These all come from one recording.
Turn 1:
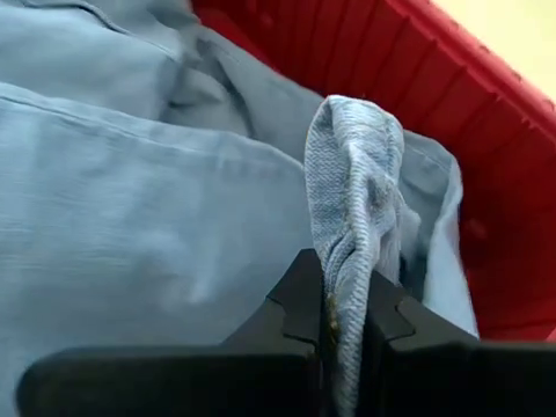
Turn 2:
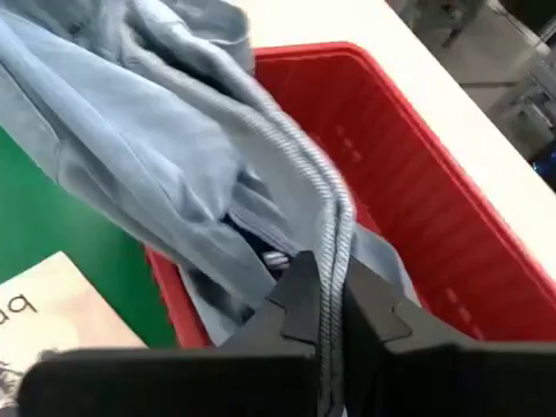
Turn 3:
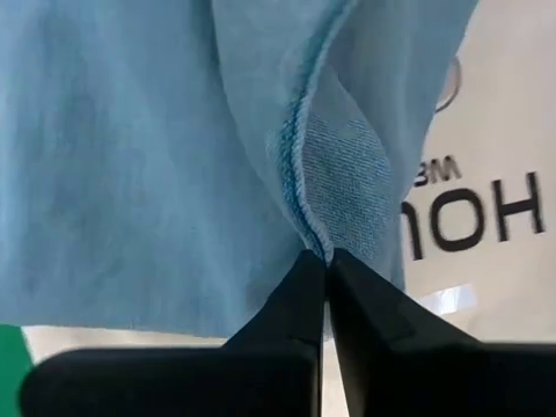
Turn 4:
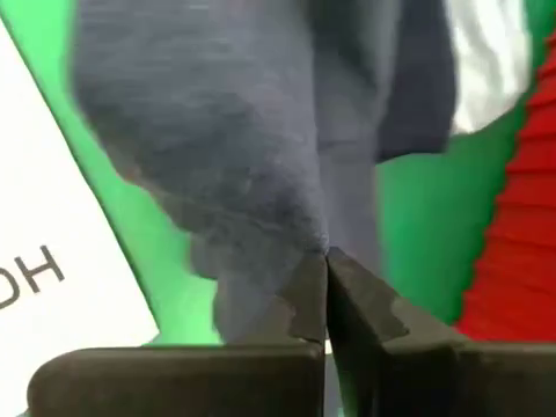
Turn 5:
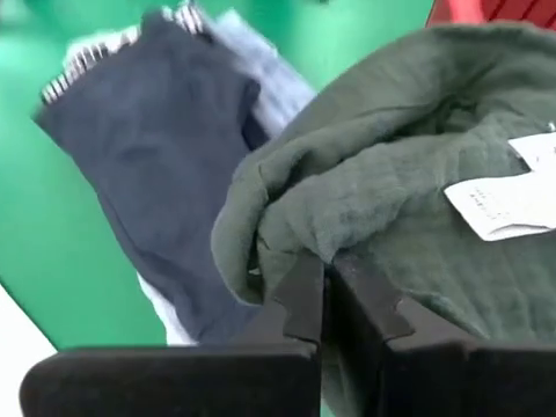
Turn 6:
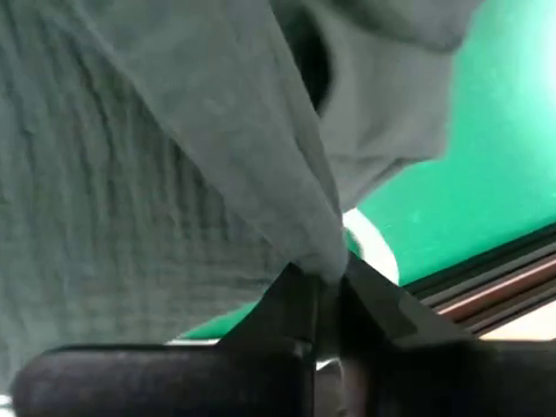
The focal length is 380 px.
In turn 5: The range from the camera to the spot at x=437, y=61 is 5.9 in.
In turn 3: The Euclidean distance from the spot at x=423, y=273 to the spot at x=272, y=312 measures 5.3 in.
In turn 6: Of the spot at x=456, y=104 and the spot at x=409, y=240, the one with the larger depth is the spot at x=409, y=240.
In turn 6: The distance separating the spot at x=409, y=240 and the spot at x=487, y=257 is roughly 3.0 in.
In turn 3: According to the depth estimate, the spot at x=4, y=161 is 5.7 in from the camera.
